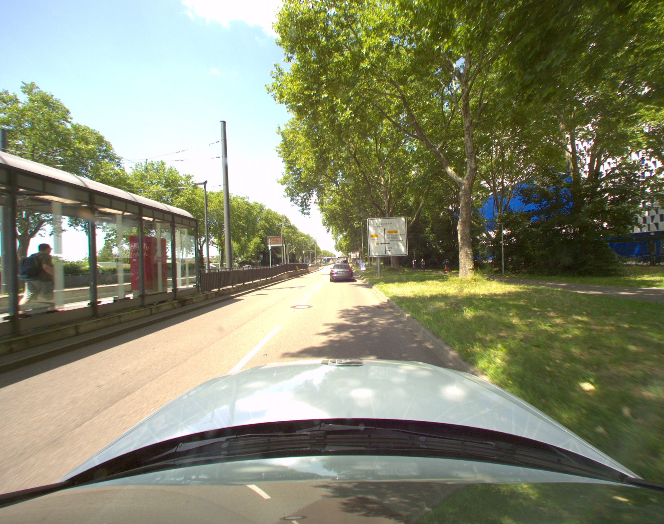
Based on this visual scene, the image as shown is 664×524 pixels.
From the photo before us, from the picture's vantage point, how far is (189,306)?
9.06 metres

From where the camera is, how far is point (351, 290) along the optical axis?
14323 millimetres

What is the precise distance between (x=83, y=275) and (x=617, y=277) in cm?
4950

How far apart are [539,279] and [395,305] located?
50.1ft

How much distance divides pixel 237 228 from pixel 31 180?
54177 mm

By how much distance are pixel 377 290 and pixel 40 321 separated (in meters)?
11.0

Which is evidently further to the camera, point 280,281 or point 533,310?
point 280,281

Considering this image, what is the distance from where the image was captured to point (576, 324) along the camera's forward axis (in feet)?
14.7

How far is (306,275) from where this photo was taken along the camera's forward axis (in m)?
31.2

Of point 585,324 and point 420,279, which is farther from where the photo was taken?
point 420,279

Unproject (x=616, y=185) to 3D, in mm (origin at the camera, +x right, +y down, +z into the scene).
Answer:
(18823, -4985, 16673)

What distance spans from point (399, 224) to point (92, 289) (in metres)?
19.5

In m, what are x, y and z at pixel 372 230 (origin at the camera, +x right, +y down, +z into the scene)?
(3.47, -2.63, 21.93)

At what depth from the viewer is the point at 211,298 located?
10637 mm

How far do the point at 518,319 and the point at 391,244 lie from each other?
1687 cm

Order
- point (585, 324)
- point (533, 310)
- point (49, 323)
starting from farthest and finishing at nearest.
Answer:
point (533, 310) > point (49, 323) > point (585, 324)

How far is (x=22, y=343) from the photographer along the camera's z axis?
4.46 m

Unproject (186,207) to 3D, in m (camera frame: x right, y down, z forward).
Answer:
(-21.95, -8.12, 40.12)

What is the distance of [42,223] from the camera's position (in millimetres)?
27665

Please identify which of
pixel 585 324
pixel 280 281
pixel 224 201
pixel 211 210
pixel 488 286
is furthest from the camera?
pixel 211 210

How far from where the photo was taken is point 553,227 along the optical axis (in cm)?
1816

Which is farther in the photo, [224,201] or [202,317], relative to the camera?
[224,201]

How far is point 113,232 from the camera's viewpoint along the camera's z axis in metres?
37.4
